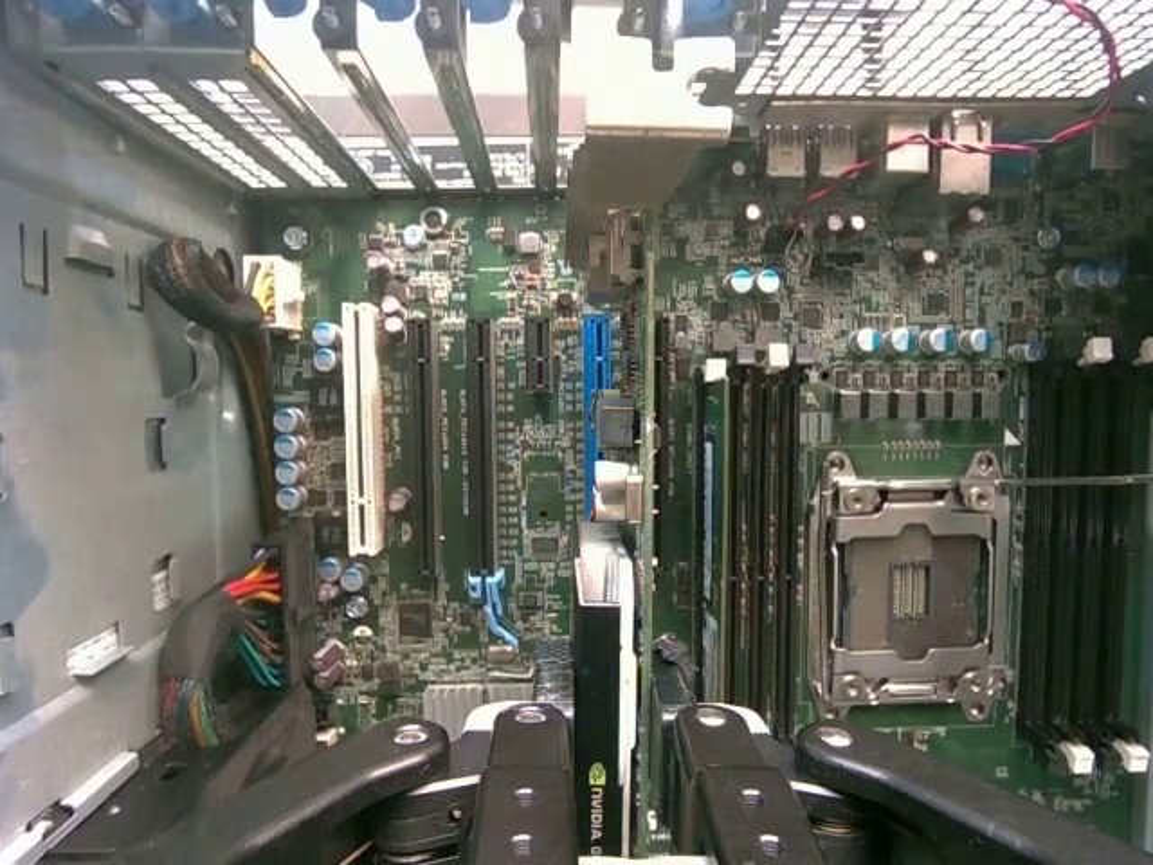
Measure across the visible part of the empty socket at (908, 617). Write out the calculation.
Actual size ≈ 8.3 cm
Endpoints: (908, 478), (908, 701)
Apparent size = 701 - 478 = 223 px
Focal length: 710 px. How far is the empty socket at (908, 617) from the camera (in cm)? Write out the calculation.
Depth = focal length * actual size / apparent size = 710 * 8.3 / 223 = 26.4 cm
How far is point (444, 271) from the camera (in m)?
0.251
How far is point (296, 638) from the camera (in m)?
0.237
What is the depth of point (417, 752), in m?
0.094
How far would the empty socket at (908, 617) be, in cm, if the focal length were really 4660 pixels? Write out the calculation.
Depth = focal length * actual size / apparent size = 4660 * 8.3 / 223 = 173.4 cm
